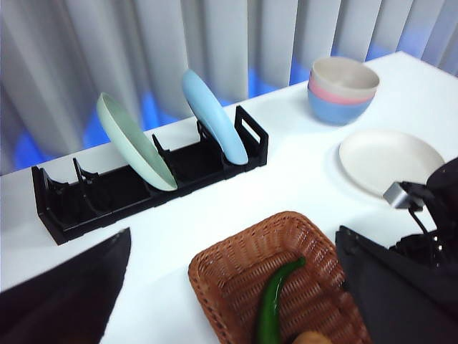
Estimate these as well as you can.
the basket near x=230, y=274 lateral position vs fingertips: Left: 0.6 cm
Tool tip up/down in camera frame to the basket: Down
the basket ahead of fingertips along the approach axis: 28.8 cm
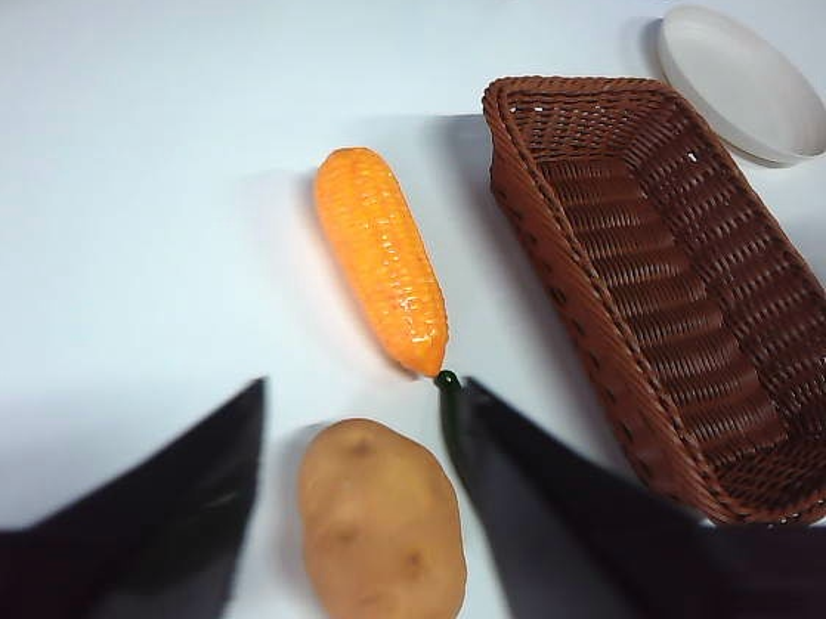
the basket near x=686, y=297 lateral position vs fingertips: Right: 21.3 cm
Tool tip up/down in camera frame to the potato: Down
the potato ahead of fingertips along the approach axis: 7.2 cm
